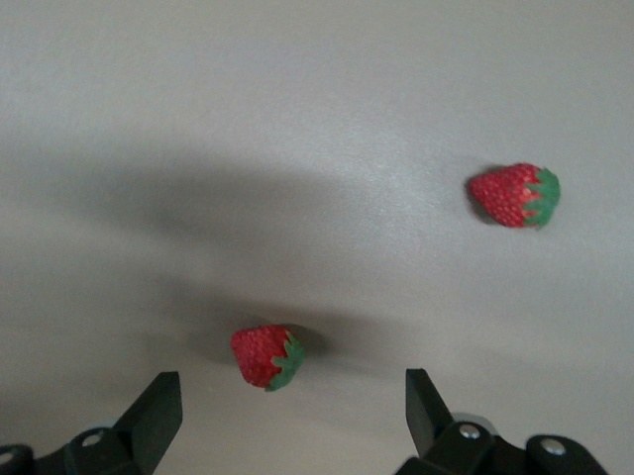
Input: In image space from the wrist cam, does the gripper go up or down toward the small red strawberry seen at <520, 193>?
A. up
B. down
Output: A
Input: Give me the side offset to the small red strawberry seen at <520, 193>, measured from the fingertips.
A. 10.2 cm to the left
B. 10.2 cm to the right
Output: B
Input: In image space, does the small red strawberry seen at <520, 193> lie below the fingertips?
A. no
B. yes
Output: A
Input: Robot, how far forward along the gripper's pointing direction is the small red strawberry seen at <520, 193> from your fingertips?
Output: 1.6 cm.
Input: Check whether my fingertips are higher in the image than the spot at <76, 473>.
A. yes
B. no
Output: A
